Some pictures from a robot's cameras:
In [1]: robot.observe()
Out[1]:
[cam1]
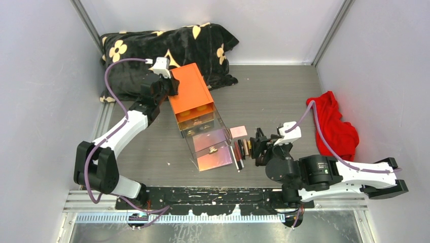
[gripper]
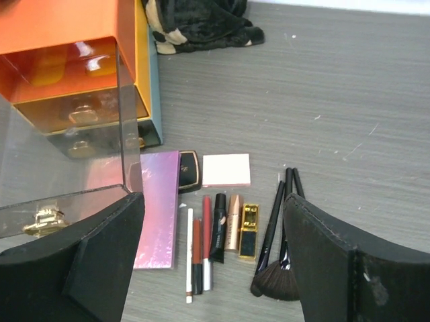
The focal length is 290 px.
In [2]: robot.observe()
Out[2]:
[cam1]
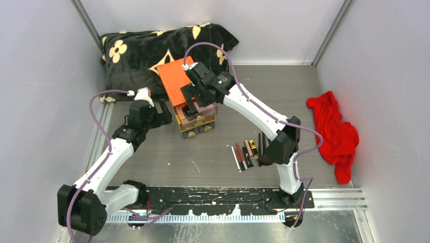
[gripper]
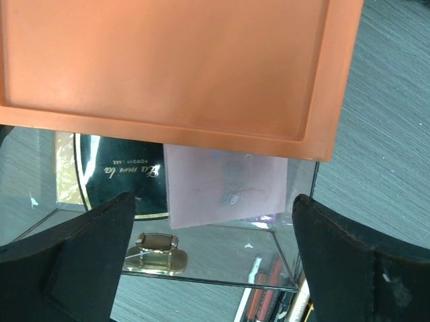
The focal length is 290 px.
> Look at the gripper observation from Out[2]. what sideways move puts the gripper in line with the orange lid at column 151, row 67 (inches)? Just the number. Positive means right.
-1.0
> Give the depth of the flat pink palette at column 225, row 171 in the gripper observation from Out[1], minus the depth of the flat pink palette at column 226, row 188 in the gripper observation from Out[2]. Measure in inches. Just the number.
11.3
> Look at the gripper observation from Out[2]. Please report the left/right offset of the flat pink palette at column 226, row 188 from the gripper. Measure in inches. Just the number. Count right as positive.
0.3
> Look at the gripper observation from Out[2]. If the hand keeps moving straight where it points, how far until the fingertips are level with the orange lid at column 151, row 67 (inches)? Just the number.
1.2
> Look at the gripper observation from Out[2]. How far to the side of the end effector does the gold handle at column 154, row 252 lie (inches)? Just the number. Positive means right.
-1.3
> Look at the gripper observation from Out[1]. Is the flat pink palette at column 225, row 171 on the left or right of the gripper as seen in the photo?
right
